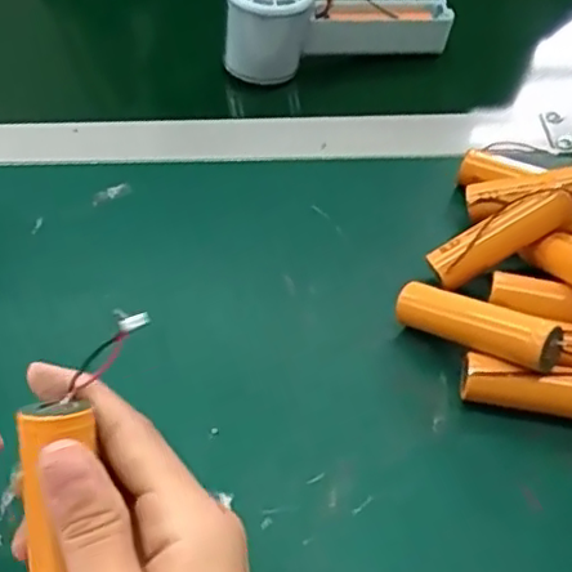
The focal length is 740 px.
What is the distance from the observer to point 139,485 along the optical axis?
200 millimetres

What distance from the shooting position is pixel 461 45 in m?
0.809

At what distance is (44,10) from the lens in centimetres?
82.4

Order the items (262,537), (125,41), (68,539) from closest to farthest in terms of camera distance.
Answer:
(68,539) < (262,537) < (125,41)

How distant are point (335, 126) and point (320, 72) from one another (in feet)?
0.248

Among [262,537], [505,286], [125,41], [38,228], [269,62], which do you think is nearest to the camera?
[262,537]

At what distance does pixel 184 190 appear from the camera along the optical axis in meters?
0.432

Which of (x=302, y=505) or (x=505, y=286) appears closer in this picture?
(x=302, y=505)

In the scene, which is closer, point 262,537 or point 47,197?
point 262,537

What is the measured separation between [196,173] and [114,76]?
0.602 metres

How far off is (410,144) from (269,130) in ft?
0.298

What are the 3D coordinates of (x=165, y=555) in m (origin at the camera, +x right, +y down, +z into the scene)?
(-0.031, 0.068, 0.186)

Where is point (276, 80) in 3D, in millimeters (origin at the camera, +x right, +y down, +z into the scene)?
(-7, -141, 507)

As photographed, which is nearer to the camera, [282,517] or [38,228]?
[282,517]

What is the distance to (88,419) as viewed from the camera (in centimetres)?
20.3

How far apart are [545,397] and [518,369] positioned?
0.017 metres

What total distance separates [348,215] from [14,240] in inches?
7.57

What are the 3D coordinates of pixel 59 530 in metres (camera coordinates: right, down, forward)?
(-0.059, 0.063, 0.187)

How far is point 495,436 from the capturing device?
0.341 m

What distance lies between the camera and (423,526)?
315 millimetres

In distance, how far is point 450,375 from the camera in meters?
0.360

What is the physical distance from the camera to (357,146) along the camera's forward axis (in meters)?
0.472

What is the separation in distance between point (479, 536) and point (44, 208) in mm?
288
